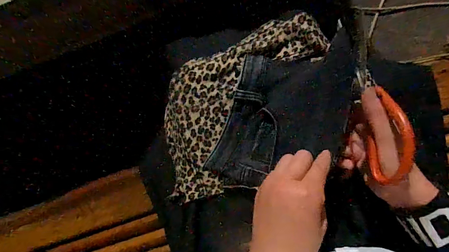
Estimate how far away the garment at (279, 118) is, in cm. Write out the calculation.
Edge pixels: (343, 29), (225, 184)
Real size ~ 26.6 cm
Apparent size = sqrt((343 - 225)**2 + (184 - 29)**2) = 195 px
Focal length ~ 280 px
Depth = focal length * real size / apparent size = 280 * 26.6 / 195 = 38.2 cm
